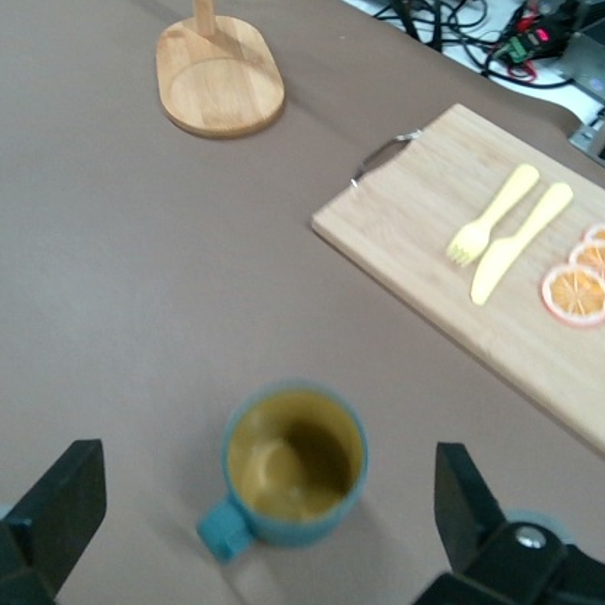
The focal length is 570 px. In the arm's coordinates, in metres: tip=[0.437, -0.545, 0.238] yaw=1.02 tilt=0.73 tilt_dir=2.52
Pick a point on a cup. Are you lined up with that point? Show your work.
Cup: at (293, 465)
Going straight down, the gripper lands at: (270, 584)
Error right in the picture ≈ 0.015 m
Error up in the picture ≈ 0.074 m
Picture right, in the arm's axes = (cos(yaw), sin(yaw)) = (cos(1.02), sin(1.02)) = (0.523, 0.852)
Picture up, in the arm's axes = (-sin(yaw), cos(yaw)) = (-0.852, 0.523)
Move = error right × picture right + error up × picture up = 0.015 × (0.523, 0.852) + 0.074 × (-0.852, 0.523) = (-0.055, 0.051) m
Goal = tip + move = (0.437, -0.545) + (-0.055, 0.051) = (0.382, -0.494) m
Length of the move = √((-0.055)² + 0.051²) = 0.075 m
Lined up (within 0.02 m)? 0.075 ≥ 0.02, so no
